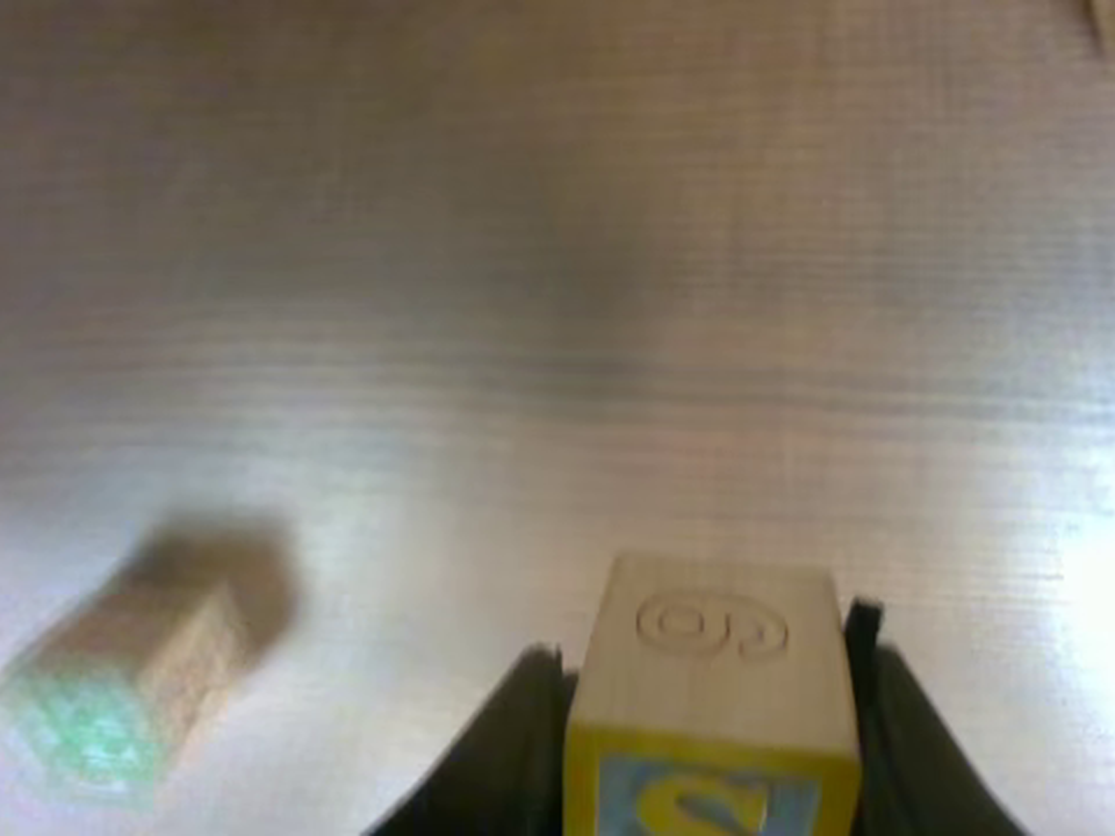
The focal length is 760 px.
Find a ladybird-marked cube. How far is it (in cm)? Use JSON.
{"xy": [711, 741], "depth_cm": 6.4}
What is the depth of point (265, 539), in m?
0.172
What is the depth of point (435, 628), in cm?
17.8
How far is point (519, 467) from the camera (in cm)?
15.4
